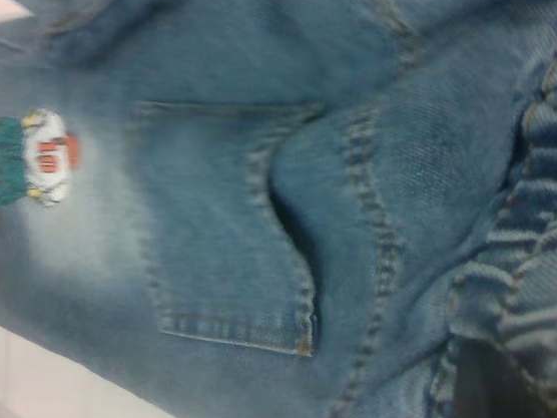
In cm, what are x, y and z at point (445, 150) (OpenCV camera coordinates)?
(4.4, -1.5, 16.2)

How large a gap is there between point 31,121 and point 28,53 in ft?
0.111

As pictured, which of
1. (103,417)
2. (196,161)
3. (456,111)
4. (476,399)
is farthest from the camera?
(103,417)

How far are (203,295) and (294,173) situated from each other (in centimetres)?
8.2

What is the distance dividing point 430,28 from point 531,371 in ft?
0.312

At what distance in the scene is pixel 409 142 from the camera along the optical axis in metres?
0.166

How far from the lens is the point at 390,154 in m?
0.169

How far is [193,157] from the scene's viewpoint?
0.228 meters

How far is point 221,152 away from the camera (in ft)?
0.712

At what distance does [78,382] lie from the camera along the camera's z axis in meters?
0.363

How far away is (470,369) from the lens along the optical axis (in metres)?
0.108

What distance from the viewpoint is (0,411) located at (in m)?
0.440

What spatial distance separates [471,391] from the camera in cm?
10.0

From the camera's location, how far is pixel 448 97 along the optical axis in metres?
0.160

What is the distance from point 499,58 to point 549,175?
0.032 m

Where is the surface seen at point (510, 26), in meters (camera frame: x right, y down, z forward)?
(0.057, -0.045, 0.152)

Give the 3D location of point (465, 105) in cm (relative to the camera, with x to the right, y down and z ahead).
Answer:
(4.8, -2.7, 15.9)

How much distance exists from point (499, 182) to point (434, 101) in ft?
0.090

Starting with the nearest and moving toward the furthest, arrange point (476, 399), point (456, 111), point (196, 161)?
point (476, 399) → point (456, 111) → point (196, 161)

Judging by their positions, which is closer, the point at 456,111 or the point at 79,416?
the point at 456,111

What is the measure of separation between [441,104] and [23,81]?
0.758 feet

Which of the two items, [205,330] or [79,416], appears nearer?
[205,330]
